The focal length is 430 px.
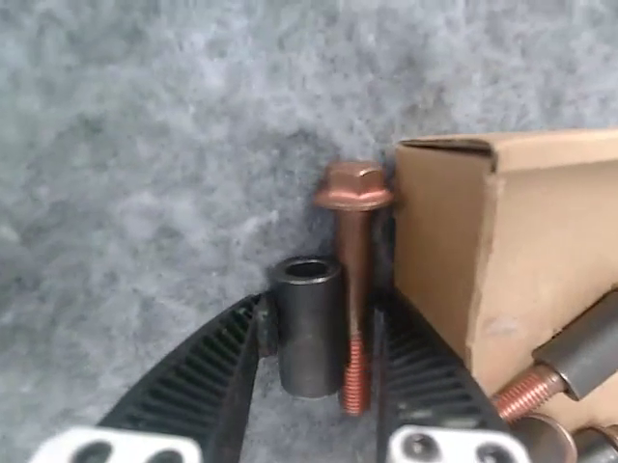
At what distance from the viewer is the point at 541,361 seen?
0.137 meters

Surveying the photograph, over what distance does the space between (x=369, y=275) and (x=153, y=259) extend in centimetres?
5.6

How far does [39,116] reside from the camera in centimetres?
10.1

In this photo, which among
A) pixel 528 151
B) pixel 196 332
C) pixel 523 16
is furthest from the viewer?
pixel 523 16

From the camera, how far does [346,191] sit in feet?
0.330

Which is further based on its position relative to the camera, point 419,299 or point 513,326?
point 513,326

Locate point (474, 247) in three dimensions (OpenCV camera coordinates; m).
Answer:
(0.030, 0.003, 0.083)

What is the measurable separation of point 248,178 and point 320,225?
23 mm

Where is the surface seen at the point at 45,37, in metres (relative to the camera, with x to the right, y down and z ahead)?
(-0.062, -0.044, 0.099)

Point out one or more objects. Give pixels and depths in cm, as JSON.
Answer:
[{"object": "copper-coloured hex-head bolt", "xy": [354, 241], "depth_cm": 10.7}, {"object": "black cylindrical metal sleeve", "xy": [308, 334], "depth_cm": 10.6}]

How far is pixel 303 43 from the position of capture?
11.1 centimetres

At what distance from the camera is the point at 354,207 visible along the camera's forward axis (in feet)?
0.327

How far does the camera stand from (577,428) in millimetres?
156

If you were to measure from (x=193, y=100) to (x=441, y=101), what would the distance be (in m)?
0.067

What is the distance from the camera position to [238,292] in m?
0.118

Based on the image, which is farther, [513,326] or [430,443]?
[513,326]

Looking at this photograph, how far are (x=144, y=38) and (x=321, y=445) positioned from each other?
0.400 ft

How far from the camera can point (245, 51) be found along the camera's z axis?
0.109 metres
